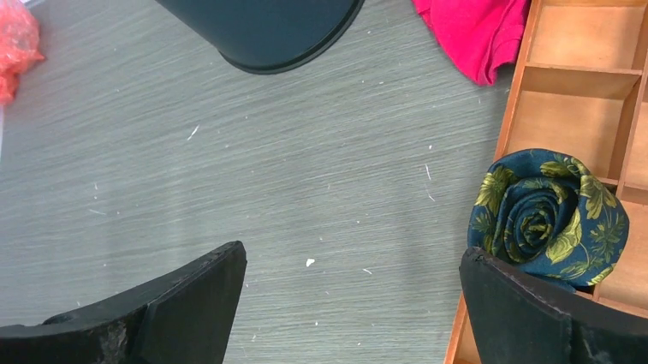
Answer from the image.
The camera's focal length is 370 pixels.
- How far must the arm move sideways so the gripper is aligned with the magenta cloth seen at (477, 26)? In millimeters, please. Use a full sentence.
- Centering the tool tip on the magenta cloth seen at (477, 26) calls for a sideways translation of 114 mm right.
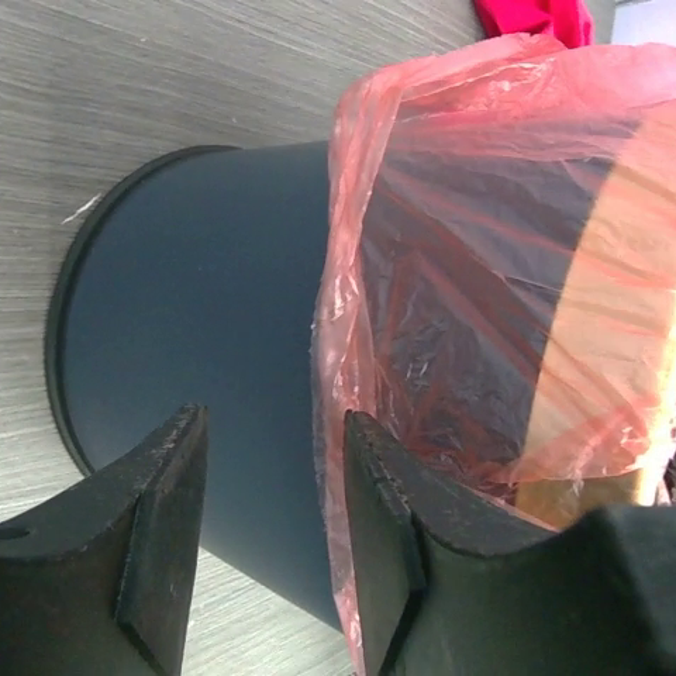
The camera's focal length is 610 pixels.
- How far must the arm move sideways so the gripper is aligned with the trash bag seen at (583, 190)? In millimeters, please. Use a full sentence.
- Centering the tool tip on the trash bag seen at (583, 190) calls for a sideways translation of 74 mm right.
